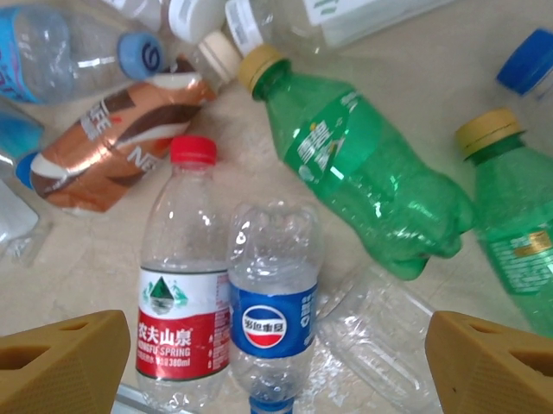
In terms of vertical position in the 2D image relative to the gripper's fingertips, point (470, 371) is further down.
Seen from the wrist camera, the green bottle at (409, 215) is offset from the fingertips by 6.9 cm to the right.
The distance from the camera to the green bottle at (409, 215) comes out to 17.7 cm.
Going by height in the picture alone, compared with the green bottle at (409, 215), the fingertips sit lower.
